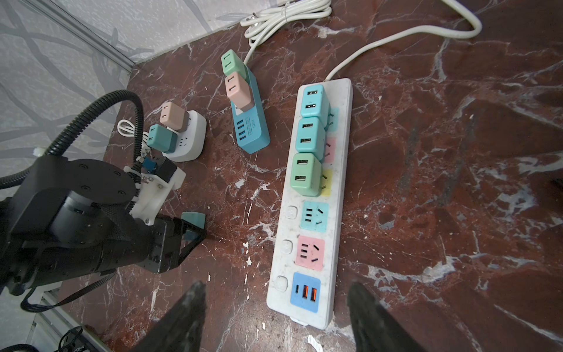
Moving leftward in the image from the round white adapter at column 195, row 137, is the gripper heading toward or away from the white power strip at column 332, row 228?
Away from
After a left-right flip of the image, is the white power strip at column 332, row 228 to the right or left of the round white adapter at column 195, row 137?
Left
If someone said the white power strip at column 332, row 228 is nearer the camera than the round white adapter at column 195, row 137, would they be right or wrong?
Right
After exchanging the positions of the round white adapter at column 195, row 137 and the white power strip at column 332, row 228, would the camera see the white power strip at column 332, row 228 as the nearer of the two?
No
